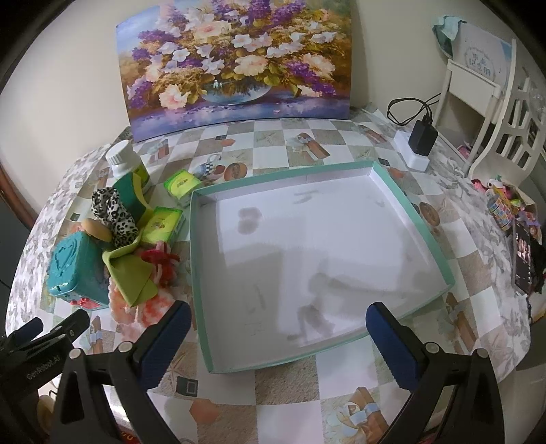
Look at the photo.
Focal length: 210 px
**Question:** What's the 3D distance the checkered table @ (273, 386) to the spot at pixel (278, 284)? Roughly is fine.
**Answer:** 11 cm

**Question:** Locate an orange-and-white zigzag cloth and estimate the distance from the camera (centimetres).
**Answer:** Not in frame

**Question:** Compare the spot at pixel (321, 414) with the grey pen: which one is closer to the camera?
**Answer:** Grey pen not visible

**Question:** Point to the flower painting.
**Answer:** (235, 64)

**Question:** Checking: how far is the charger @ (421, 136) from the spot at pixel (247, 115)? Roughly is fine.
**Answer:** 39 cm

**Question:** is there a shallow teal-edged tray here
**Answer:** Yes

